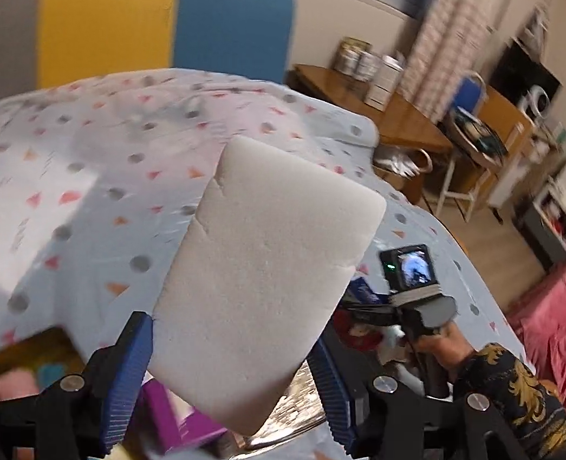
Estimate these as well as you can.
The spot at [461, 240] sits 183.2 cm from the camera.
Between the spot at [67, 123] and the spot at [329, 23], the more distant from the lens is the spot at [329, 23].
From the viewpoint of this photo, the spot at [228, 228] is 10.2 cm away.
